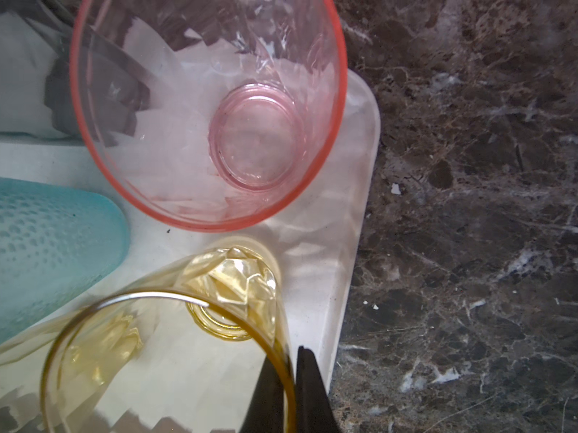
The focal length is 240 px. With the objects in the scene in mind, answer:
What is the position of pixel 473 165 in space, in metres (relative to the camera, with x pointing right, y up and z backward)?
(0.121, 0.031, -0.162)

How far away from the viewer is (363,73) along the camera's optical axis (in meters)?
0.160

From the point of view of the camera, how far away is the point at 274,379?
0.072 m

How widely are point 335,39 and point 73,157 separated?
0.193 meters

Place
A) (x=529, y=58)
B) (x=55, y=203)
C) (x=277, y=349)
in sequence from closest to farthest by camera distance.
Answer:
1. (x=277, y=349)
2. (x=55, y=203)
3. (x=529, y=58)

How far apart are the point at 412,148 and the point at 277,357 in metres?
0.146

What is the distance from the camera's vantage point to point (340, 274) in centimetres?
16.7

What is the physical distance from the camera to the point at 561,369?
6.77 inches

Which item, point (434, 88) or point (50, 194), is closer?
point (50, 194)

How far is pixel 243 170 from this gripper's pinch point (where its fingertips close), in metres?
0.113

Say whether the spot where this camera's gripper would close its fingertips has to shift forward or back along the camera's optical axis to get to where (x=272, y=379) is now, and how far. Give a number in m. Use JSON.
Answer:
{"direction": "back", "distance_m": 0.020}

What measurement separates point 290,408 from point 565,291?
21.4 centimetres

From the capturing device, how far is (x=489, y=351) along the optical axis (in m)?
0.173

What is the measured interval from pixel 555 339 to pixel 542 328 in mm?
12

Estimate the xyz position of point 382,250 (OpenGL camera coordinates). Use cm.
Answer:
(6.5, -2.2, -17.0)

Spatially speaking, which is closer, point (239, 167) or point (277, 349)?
point (277, 349)

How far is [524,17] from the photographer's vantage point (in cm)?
15.2

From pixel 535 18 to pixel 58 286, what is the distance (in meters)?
0.300

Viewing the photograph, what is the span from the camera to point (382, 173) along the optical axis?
16.5 cm

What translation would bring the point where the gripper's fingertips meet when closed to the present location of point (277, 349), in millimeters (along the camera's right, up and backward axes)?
(-2, 9, 7)

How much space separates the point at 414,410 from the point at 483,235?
0.132 meters

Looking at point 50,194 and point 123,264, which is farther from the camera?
point 123,264

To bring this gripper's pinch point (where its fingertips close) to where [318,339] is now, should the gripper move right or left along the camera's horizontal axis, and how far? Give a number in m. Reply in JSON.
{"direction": "right", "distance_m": 0.023}

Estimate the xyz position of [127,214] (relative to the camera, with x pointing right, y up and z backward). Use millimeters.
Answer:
(-115, 1, -173)

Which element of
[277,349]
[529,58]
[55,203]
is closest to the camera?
[277,349]

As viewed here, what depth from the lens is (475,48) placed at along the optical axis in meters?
0.155

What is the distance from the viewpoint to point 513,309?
6.68 inches
